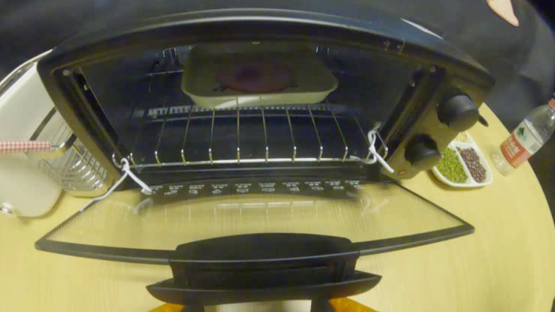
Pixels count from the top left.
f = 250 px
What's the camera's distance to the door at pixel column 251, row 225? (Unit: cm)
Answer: Roughly 22.6 cm.
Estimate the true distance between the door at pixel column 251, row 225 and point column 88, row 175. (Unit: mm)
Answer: Roughly 201 mm.
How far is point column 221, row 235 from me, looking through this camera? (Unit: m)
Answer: Roughly 0.215 m.
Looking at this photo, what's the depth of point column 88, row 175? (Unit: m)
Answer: Roughly 0.215 m.
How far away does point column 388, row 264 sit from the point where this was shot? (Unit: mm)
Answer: Roughly 206 mm.
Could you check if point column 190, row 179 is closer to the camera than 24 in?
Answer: Yes.
